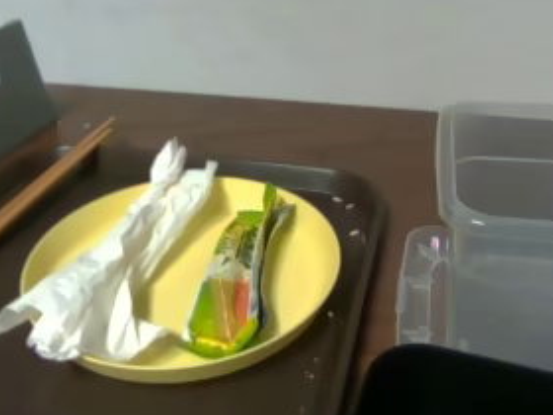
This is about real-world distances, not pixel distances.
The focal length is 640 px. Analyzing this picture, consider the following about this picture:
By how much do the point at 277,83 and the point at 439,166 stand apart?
0.361 m

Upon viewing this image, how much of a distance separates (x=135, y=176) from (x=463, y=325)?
30.3 cm

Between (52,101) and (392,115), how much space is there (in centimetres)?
34.5

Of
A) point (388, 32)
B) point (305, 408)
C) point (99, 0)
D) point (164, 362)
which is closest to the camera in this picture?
point (305, 408)

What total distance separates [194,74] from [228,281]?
1.132 feet

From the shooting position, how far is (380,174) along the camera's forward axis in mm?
504

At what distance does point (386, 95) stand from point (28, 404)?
42.3 centimetres

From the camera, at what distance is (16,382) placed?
1.086ft

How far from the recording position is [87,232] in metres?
0.423

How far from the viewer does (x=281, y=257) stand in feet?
1.304

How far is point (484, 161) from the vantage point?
36.5cm

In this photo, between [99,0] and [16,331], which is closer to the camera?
[16,331]

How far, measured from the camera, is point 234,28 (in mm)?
620

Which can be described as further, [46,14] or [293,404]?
[46,14]

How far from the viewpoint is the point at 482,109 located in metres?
0.356

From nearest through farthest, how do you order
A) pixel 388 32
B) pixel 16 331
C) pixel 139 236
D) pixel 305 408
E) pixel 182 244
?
1. pixel 305 408
2. pixel 16 331
3. pixel 139 236
4. pixel 182 244
5. pixel 388 32

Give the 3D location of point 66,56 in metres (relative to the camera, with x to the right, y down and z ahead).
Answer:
(-0.226, -0.163, 0.689)

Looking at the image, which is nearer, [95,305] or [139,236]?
[95,305]

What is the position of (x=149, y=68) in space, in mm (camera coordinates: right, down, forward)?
(-133, -146, 668)

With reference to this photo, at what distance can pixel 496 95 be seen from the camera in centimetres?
58.0

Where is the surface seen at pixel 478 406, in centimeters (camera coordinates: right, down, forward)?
(8.8, 8.6, 27.9)

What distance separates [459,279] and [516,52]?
352mm

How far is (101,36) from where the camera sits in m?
0.665
